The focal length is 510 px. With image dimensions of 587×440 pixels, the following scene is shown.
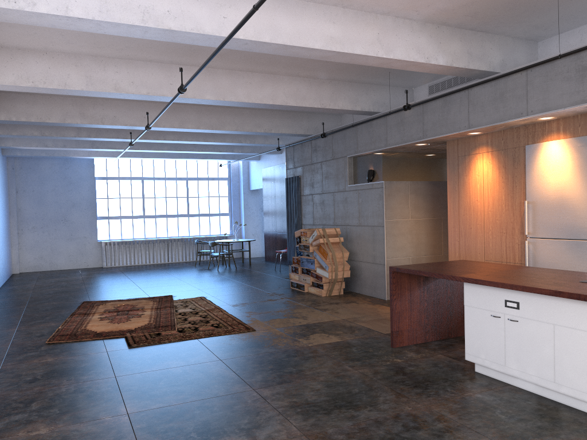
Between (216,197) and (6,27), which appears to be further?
(216,197)

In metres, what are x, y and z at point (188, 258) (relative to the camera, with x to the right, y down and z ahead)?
(-4.48, 0.98, 17.94)

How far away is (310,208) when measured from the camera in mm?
11761

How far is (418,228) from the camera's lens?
944 centimetres

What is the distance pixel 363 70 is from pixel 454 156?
209 centimetres

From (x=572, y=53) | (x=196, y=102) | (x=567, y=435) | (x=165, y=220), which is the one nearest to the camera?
(x=567, y=435)

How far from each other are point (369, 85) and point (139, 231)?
36.4ft

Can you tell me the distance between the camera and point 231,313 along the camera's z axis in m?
8.32

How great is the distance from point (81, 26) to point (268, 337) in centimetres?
414

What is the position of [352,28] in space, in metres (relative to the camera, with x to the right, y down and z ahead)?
(0.44, -2.36, 5.92)

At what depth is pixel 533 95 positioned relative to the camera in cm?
614

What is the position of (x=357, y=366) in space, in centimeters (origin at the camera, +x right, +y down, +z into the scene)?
(45, 142, 529)

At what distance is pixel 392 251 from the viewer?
30.2 ft

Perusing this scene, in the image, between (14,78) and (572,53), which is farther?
(14,78)

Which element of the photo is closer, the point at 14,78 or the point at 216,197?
the point at 14,78

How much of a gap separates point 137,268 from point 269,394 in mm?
12477

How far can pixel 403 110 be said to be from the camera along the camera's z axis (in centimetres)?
845

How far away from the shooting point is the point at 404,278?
602 cm

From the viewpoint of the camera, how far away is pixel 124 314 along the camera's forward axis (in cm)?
842

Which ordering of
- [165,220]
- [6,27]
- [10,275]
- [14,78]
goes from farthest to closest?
[165,220] → [10,275] → [14,78] → [6,27]

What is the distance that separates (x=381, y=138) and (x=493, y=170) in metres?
2.32

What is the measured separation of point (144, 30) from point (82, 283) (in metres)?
9.33

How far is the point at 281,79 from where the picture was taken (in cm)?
864
